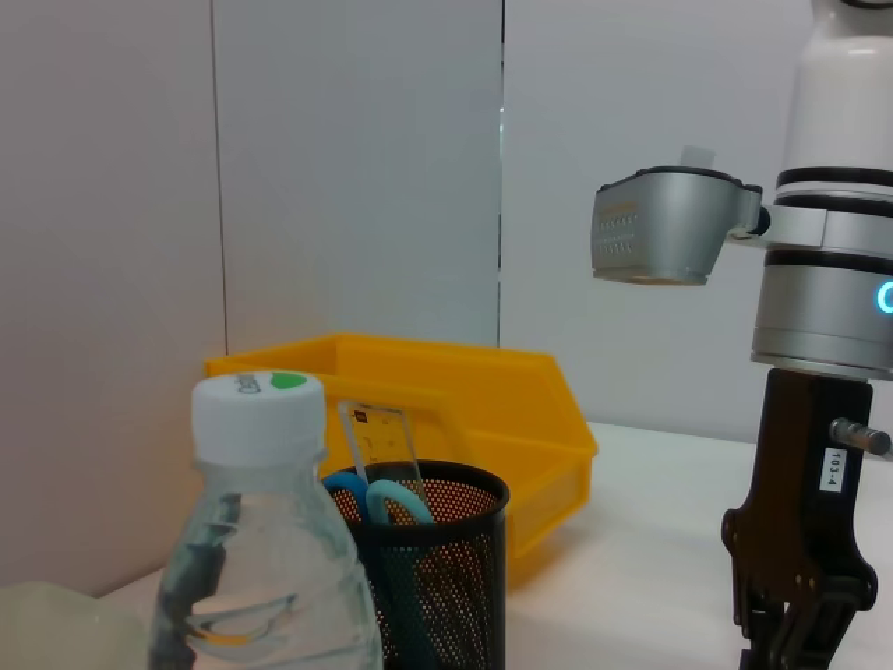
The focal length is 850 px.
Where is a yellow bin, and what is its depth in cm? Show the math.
Position in the image: (497, 411)
Edge pixels: (284, 346), (590, 483)
Apparent span = √((590 - 284)² + (483 - 346)²) = 335 px
Physical span ≈ 23.1 cm
Distance = focal length · physical span / apparent span = 850 · 23.1 / 335 = 58.6 cm
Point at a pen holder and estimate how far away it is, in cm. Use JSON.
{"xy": [436, 575], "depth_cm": 32.1}
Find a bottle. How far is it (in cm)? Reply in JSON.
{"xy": [265, 589], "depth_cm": 19.5}
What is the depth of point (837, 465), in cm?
33.5
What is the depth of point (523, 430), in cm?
58.0
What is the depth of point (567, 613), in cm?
46.6
